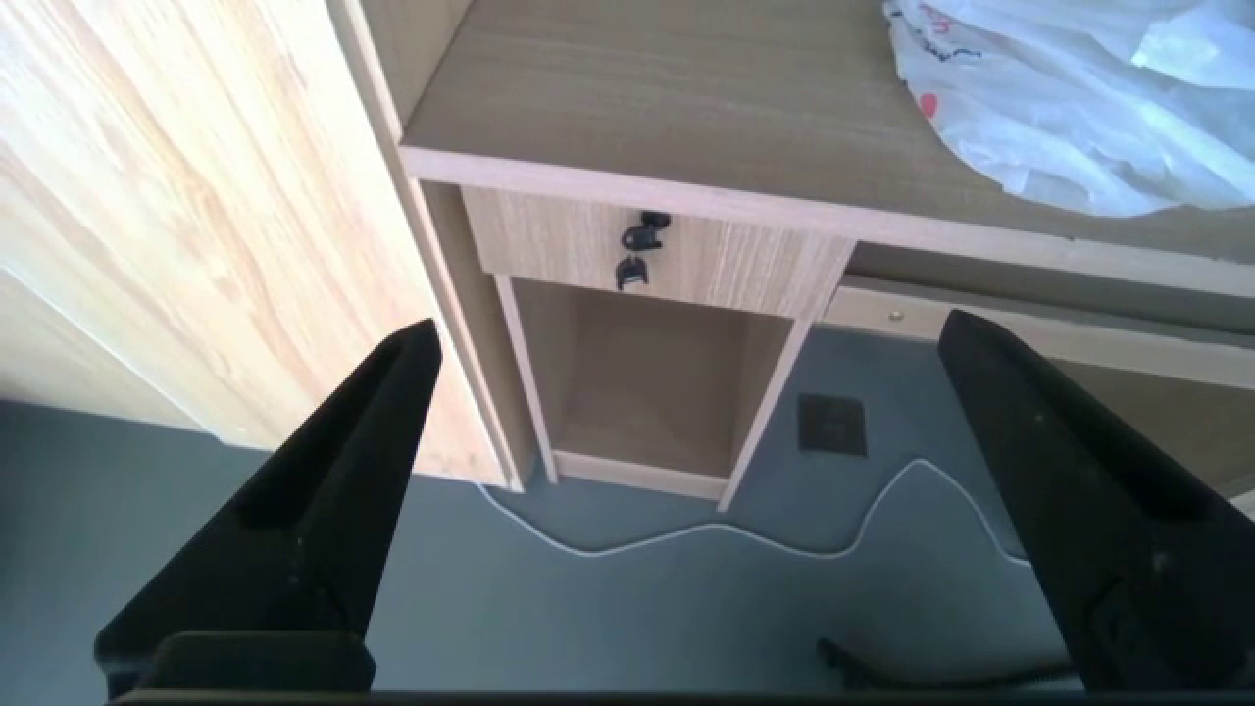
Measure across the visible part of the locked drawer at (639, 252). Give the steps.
Real span ≈ 28.3 cm
Endpoints: (473, 230), (835, 279)
Span in the image = sqrt((835 - 473)^2 + (279 - 230)^2) = 365 px
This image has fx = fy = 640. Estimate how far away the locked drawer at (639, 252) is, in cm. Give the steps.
Depth = focal length * real span / span in the image = 640 * 28.3 / 365 = 49.6 cm
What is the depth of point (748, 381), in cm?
85.3
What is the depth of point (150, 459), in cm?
106.4
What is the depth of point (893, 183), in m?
0.42
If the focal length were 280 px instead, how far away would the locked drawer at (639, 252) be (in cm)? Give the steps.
Depth = focal length * real span / span in the image = 280 * 28.3 / 365 = 21.7 cm
